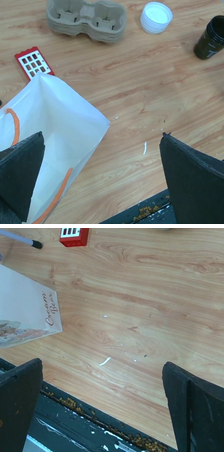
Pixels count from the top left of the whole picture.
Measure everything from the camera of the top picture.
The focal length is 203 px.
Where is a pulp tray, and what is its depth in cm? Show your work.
Location: (87, 16)
Opposite edges: (47, 21), (125, 21)
Size in the image = 125 - 47 = 78 px
True size ≈ 20.6 cm
Depth = focal length × true size / size in the image = 203 × 20.6 / 78 = 53.6 cm
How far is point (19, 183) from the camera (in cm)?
10.3
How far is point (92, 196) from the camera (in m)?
0.46
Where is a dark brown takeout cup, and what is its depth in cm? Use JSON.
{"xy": [217, 36], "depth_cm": 54.9}
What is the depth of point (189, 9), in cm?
71.7
